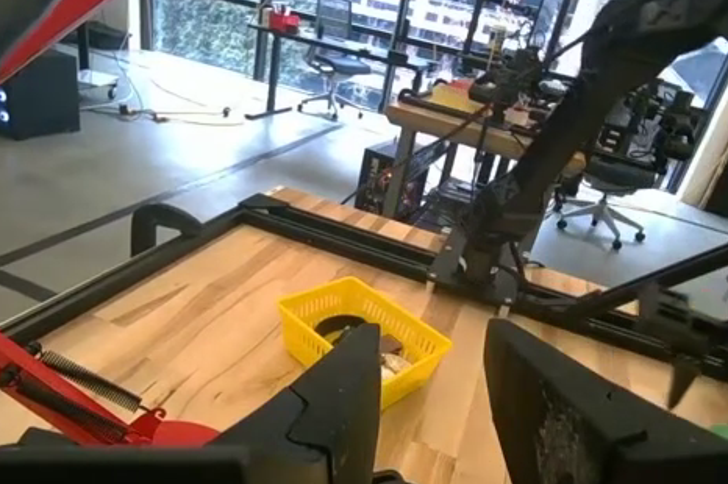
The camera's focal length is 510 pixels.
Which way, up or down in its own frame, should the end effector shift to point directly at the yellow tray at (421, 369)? down
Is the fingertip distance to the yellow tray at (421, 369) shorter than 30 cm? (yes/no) no
